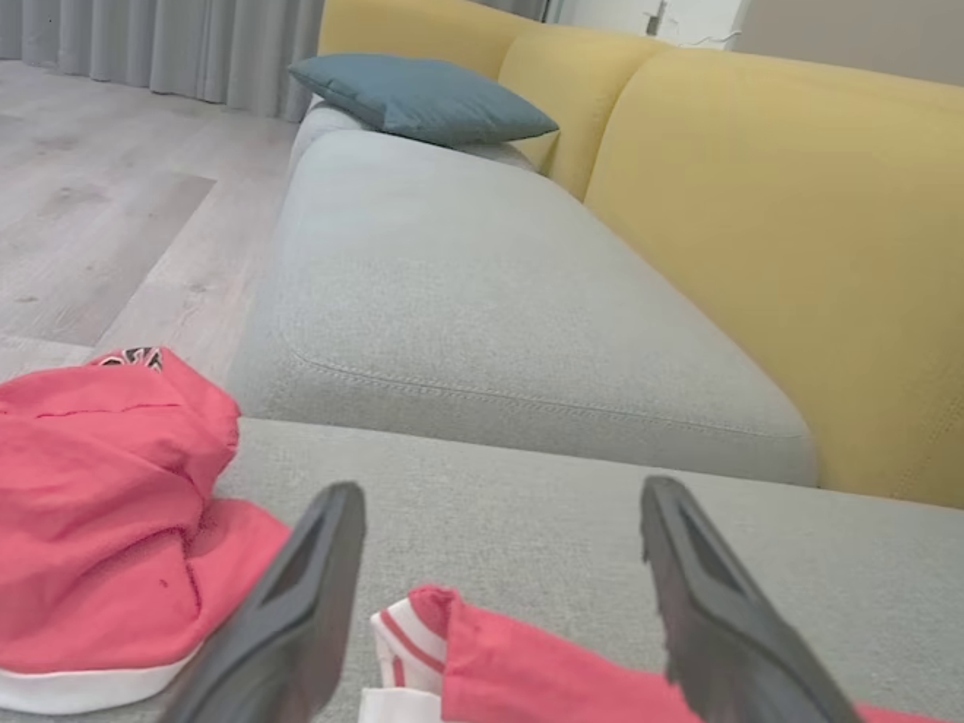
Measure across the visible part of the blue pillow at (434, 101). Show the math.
Real span: about 64.3 cm
Opposite edges: (291, 68), (556, 129)
Apparent span = sqrt((556 - 291)^2 + (129 - 68)^2) = 272 px
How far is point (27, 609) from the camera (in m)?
0.23
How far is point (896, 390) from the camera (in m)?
0.69
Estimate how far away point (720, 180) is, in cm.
105.6
